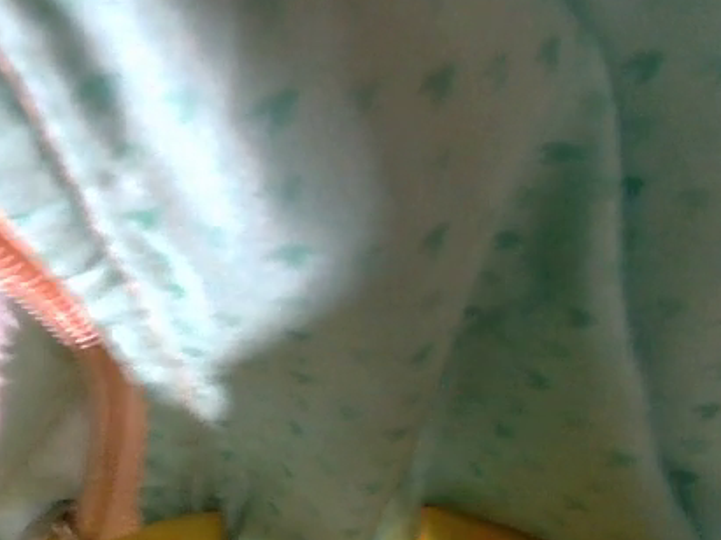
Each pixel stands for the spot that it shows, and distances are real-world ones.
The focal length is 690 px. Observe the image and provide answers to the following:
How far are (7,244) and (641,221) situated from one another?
0.06m

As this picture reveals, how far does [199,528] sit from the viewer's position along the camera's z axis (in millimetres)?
81

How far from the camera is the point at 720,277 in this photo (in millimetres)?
61

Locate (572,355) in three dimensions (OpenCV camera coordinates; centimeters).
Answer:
(1.9, 0.8, 6.3)

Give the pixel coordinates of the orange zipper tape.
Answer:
(107, 447)

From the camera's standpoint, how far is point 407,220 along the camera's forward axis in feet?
0.19

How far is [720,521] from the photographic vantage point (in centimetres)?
7.1

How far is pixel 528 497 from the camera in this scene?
2.95 inches

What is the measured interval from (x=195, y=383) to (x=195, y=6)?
0.118 ft

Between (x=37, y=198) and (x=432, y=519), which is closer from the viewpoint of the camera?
(x=37, y=198)

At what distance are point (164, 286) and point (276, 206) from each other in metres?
0.01

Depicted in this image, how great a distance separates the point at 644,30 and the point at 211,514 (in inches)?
2.71

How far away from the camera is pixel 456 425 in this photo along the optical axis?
7.4 cm

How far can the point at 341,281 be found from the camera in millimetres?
59

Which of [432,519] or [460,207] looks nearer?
[460,207]

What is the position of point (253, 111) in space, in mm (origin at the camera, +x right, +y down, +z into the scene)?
(-8, -12, 52)

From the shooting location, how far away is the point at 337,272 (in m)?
0.06
